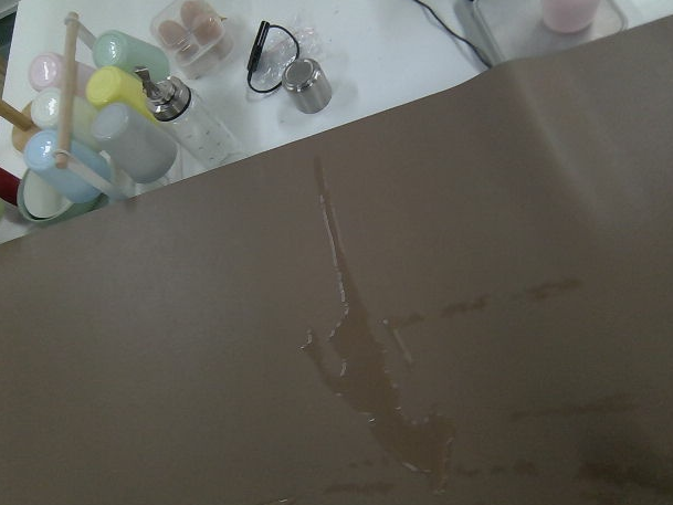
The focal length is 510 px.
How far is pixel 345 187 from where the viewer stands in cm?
53.3

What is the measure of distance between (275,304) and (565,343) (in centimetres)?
26.3

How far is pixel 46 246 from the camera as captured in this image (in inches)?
25.21

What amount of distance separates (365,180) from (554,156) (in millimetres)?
179

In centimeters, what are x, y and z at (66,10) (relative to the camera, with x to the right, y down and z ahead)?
(-53.5, -48.0, 101.6)

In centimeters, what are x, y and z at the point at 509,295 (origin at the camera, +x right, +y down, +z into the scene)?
(14.9, 3.7, 44.1)

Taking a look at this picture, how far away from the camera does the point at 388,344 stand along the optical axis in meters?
0.459

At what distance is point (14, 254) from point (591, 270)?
66.4cm

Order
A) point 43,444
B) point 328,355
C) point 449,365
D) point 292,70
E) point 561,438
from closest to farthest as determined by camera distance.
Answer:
point 561,438 → point 449,365 → point 328,355 → point 43,444 → point 292,70

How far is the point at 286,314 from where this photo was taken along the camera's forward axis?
1.647ft

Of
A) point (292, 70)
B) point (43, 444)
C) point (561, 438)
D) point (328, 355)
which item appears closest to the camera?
point (561, 438)

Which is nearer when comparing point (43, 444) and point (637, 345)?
point (637, 345)

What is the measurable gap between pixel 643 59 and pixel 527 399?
0.334 meters

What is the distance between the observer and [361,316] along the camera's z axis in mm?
477

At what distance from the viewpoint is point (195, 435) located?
19.15 inches

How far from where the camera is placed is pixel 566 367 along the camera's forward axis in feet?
1.336

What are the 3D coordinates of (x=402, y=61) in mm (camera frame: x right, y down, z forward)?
(90, -260, 703)

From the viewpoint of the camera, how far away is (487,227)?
470mm

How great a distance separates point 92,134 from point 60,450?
0.379 meters

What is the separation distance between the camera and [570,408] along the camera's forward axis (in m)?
0.396

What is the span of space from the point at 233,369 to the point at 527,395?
267mm

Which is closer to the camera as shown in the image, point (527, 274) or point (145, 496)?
point (527, 274)

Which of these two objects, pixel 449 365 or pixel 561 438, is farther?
pixel 449 365
